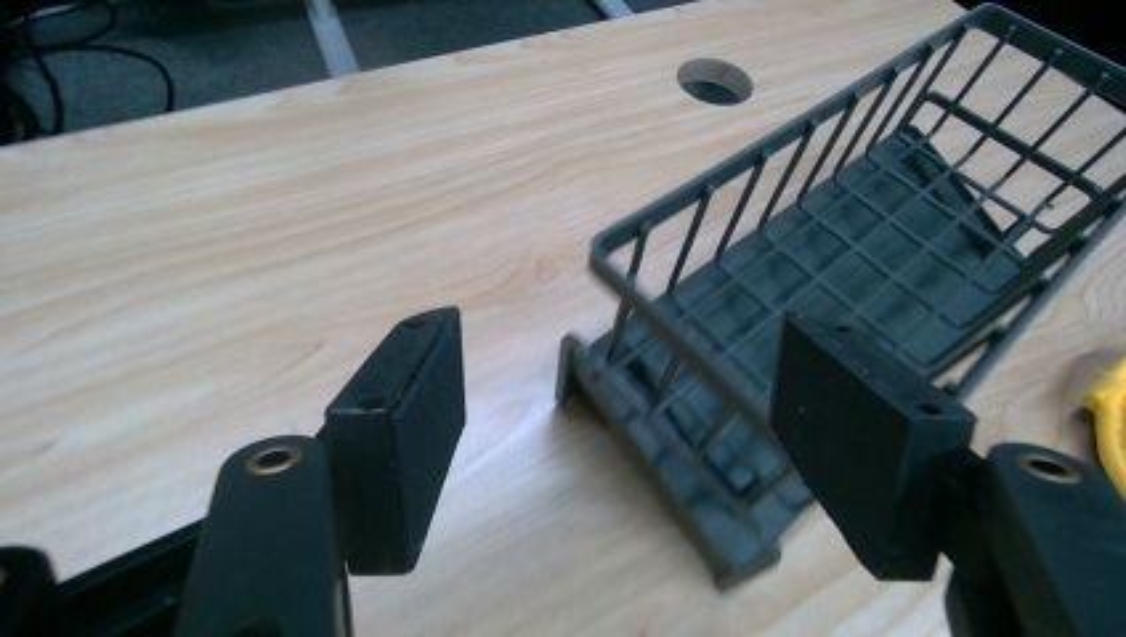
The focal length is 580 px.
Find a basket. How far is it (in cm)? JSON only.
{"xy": [901, 221], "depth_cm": 25.9}
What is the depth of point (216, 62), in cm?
131.9
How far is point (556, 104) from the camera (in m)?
0.34
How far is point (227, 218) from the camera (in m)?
0.28
